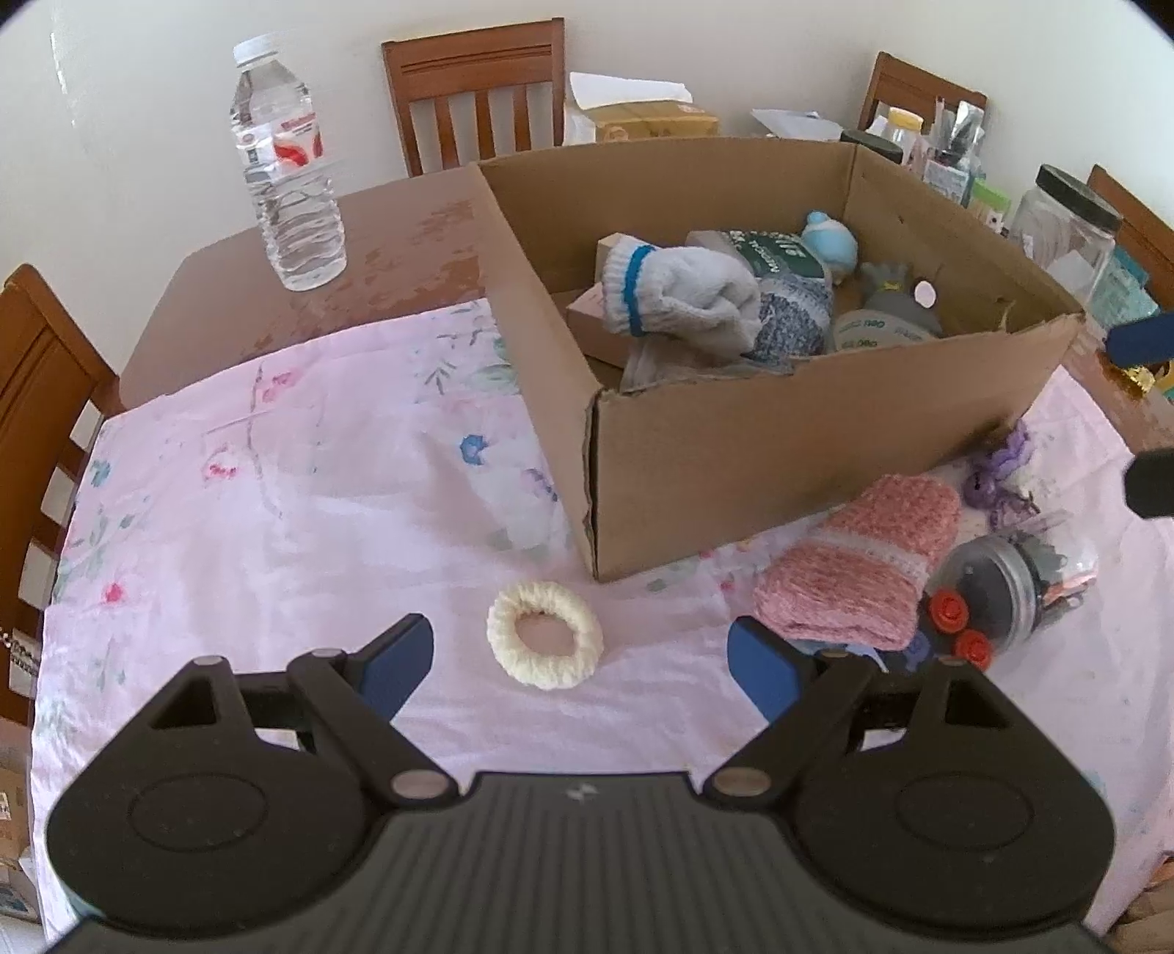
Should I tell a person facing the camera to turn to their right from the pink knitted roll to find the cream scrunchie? Yes.
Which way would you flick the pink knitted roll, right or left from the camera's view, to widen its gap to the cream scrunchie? Right.
